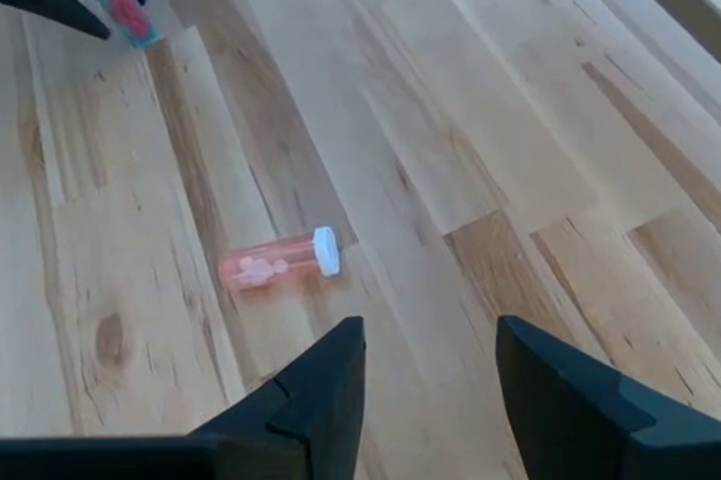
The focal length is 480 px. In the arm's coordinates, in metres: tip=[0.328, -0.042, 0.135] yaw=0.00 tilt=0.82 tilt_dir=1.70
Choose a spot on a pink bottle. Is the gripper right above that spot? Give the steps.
Pink bottle: pixel (280, 263)
Where the gripper would land: (455, 416)
Error right in the image ≈ -0.094 m
Error up in the image ≈ 0.085 m
Image right, in the arm's axes = (cos(yaw), sin(yaw)) = (cos(0.00), sin(0.00)) = (1.000, 0.000)
Image up, in the arm's axes = (-sin(yaw), cos(yaw)) = (0.000, 1.000)
Move = error right × image right + error up × image up = -0.094 × (1.000, 0.000) + 0.085 × (0.000, 1.000) = (-0.094, 0.085) m
Target = tip + move = (0.328, -0.042) + (-0.094, 0.085) = (0.234, 0.043) m
Length of the move = √((-0.094)² + 0.085²) = 0.127 m
Lined up (within 0.02 m)? 0.127 ≥ 0.02, so no
